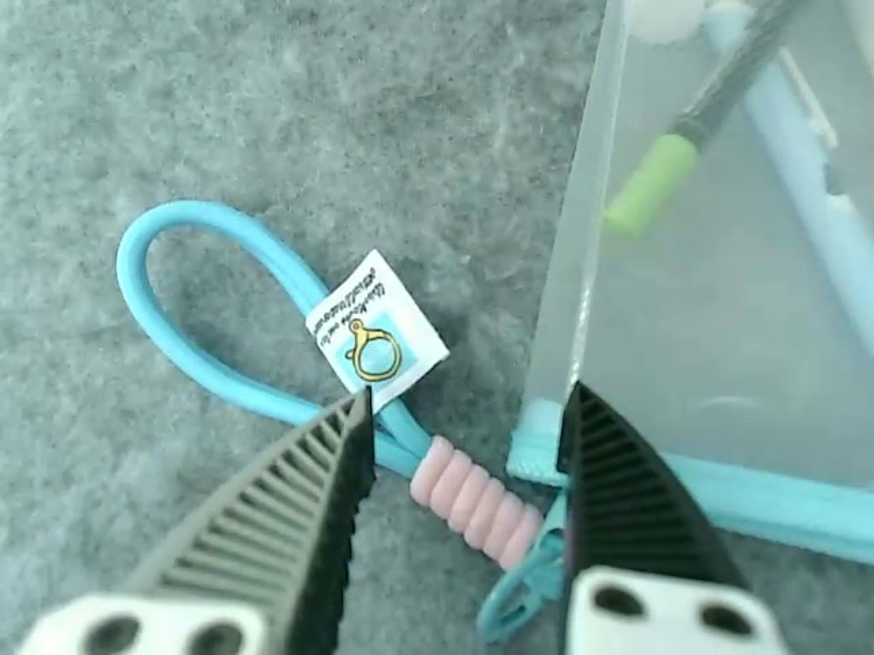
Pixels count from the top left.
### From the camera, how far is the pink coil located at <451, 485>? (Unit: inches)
5.6

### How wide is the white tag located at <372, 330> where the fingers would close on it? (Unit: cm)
2.6

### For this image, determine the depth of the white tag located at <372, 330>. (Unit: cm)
15.3

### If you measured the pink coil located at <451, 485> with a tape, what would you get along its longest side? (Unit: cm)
3.0

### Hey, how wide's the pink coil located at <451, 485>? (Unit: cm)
1.5

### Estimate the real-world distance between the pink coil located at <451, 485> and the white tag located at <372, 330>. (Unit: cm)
4.2

